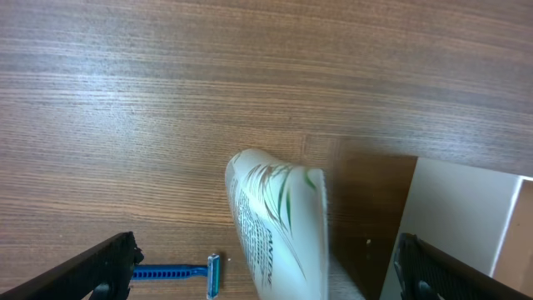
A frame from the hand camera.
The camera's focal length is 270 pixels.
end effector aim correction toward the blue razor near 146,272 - left by 11.5cm, down by 14.6cm
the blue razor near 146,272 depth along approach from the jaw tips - 10.9cm
